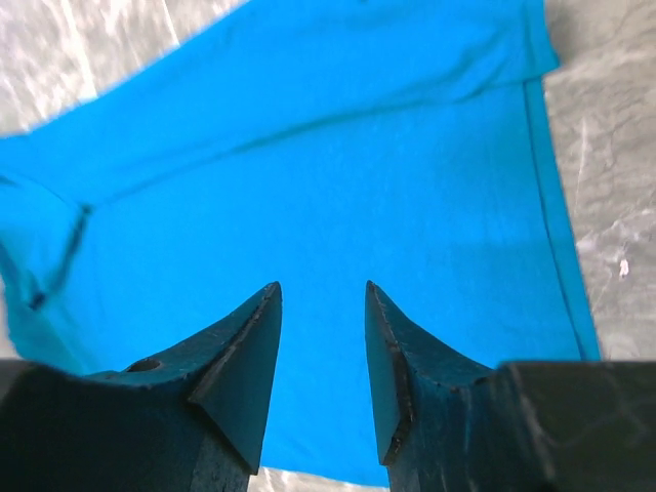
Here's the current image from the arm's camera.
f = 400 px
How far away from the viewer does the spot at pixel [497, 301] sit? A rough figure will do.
22 centimeters
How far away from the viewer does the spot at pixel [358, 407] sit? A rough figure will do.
28 centimeters
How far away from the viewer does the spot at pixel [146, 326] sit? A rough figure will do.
38 centimeters
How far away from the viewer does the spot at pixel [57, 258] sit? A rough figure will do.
41 centimeters
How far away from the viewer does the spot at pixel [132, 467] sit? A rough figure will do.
5 centimeters
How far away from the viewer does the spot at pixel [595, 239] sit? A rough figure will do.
19 centimeters
